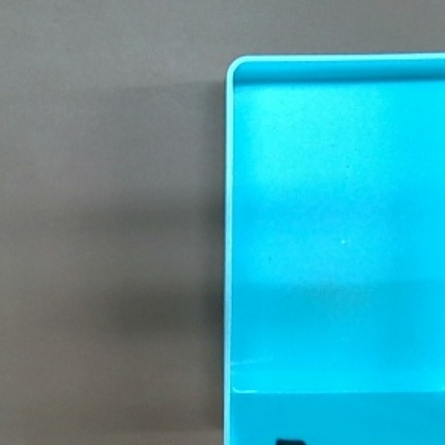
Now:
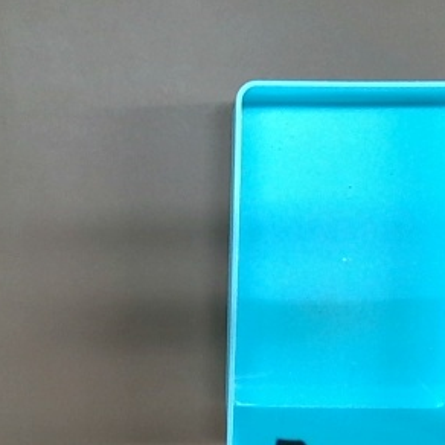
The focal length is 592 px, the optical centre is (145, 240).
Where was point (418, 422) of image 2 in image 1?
[420, 407]
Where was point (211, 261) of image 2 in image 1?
[205, 245]
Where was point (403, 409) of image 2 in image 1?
[405, 393]
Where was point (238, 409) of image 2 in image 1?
[235, 396]
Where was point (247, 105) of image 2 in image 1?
[239, 83]
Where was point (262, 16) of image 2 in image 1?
out of view
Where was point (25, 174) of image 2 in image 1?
[11, 159]
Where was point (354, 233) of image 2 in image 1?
[353, 214]
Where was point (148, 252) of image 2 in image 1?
[141, 237]
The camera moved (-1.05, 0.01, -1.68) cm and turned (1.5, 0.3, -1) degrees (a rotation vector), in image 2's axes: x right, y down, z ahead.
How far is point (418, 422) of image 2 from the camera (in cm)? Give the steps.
In image 1: (420, 407)
Lens distortion: small
Without the rotation = (420, 407) rotated by (-1.5, -0.3, 1) degrees = (415, 428)
Shift in y = 428 - 422 = 6 px, too small to triangulate
Depth by eye: about 55.9 cm
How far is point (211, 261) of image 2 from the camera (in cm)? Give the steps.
In image 1: (205, 245)
Lens distortion: small
Without the rotation = (205, 245) rotated by (-1.5, -0.3, 1) degrees = (202, 262)
Shift in x = 202 - 211 = -9 px, too small to triangulate
Depth by eye: about 56.4 cm
